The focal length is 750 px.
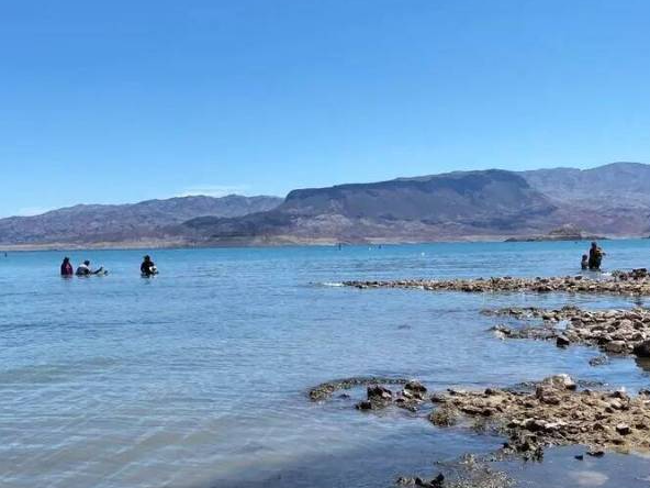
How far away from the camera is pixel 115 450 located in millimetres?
10647

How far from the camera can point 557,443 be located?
1034 cm

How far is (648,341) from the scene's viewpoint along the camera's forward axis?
17.6 meters

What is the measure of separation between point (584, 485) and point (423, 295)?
31.4 m

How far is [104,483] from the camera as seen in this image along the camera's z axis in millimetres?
9246

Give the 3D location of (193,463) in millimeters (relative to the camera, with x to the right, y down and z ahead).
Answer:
(-1773, 2969, 10027)

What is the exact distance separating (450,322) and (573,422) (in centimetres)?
1520

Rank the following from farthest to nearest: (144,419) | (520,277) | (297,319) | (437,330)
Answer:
1. (520,277)
2. (297,319)
3. (437,330)
4. (144,419)

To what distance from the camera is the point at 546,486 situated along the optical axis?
8.62 metres

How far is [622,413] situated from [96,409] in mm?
8841

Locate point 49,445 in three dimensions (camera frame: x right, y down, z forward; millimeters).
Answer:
(-4050, 2977, 10930)

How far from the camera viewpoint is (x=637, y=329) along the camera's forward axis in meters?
20.7

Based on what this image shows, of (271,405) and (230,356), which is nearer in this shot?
(271,405)

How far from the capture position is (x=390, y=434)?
444 inches

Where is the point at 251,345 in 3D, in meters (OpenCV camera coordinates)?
(-2.10, 2.94, 21.50)

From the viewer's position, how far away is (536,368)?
1627 cm

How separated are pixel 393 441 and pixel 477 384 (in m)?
4.35

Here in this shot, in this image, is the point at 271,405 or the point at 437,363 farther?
the point at 437,363

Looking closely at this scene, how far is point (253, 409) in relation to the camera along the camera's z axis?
1319cm

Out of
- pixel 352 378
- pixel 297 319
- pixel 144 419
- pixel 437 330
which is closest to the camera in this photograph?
pixel 144 419

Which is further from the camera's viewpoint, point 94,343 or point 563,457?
point 94,343

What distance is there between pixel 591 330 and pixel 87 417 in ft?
48.1

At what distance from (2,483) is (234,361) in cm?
950
